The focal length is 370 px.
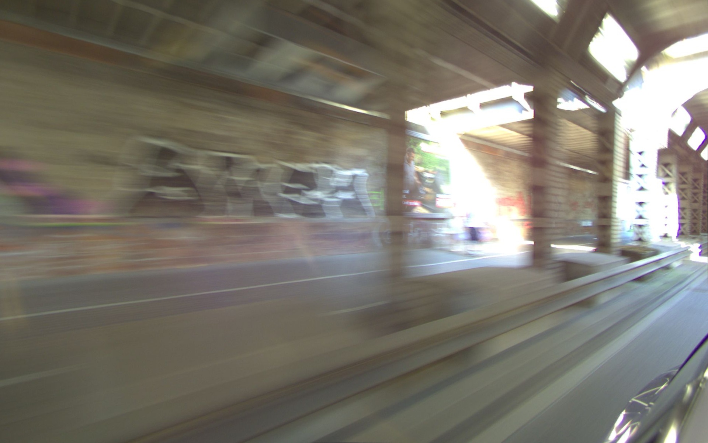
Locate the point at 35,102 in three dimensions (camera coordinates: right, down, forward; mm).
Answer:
(-5421, -1913, 6335)

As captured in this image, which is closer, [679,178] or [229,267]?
[229,267]

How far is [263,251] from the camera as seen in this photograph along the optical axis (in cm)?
903

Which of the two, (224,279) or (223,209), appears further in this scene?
(223,209)

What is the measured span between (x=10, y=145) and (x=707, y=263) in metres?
17.3

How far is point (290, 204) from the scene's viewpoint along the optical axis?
31.9 ft

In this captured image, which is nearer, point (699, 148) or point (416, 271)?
point (416, 271)

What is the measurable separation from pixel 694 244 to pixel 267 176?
516 inches

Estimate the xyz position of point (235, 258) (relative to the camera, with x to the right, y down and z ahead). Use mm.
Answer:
(-2666, 940, 8562)

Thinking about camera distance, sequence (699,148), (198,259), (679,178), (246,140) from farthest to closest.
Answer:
(699,148), (679,178), (246,140), (198,259)

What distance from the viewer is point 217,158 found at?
8.40 meters

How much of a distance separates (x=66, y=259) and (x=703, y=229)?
22967mm

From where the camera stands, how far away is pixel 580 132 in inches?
588

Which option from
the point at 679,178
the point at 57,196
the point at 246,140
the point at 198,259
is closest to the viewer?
the point at 57,196

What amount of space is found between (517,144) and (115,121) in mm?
16334

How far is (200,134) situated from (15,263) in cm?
395

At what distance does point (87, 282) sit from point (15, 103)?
10.4 ft

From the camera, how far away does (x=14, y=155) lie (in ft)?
20.2

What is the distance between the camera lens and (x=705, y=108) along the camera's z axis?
1132 cm

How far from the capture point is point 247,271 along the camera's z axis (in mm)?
7576

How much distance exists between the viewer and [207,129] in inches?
326

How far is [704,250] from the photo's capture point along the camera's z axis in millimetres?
14432

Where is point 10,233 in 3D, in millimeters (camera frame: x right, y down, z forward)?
(-5615, 262, 6071)
